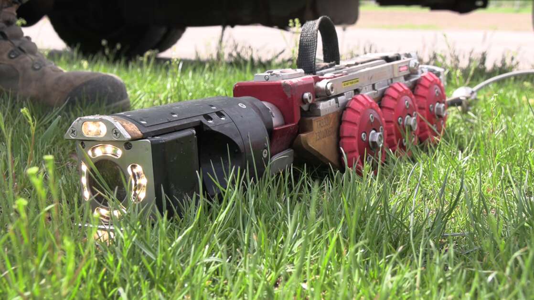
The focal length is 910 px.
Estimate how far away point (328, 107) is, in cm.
138.2
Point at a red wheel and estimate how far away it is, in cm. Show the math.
Position in the image: (362, 132)
Edges: (360, 173), (361, 95)
Size in pixels = √((361 - 360)² + (173 - 95)²) = 78 px
True size ≈ 12.2 cm
Depth = focal length · true size / size in pixels = 910 · 12.2 / 78 = 142.3 cm
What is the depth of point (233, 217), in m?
1.187
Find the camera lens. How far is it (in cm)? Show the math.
Position in the image: (109, 181)
Edges: (105, 159), (107, 205)
Size in pixels = √((107 - 105)² + (205 - 159)²) = 46 px
True size ≈ 6.0 cm
Depth = focal length · true size / size in pixels = 910 · 6.0 / 46 = 118.7 cm
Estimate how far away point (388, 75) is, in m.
1.567
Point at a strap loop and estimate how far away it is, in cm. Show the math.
Position in the image: (312, 44)
Edges: (306, 73), (327, 16)
Size in pixels = √((327 - 306)² + (73 - 16)²) = 61 px
True size ≈ 9.5 cm
Depth = focal length · true size / size in pixels = 910 · 9.5 / 61 = 141.7 cm
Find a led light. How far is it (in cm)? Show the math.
Position in the image: (138, 182)
Edges: (134, 163), (140, 201)
Size in pixels = √((140 - 134)² + (201 - 163)²) = 38 px
True size ≈ 4.9 cm
Depth = focal length · true size / size in pixels = 910 · 4.9 / 38 = 117.3 cm
